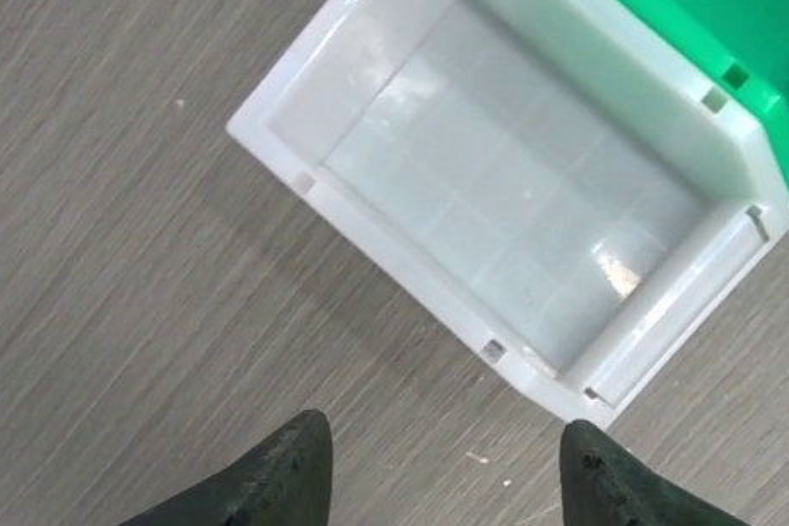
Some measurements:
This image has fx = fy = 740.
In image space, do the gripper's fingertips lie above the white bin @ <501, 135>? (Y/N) N
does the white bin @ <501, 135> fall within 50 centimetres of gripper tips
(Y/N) Y
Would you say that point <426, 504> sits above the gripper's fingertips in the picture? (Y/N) N
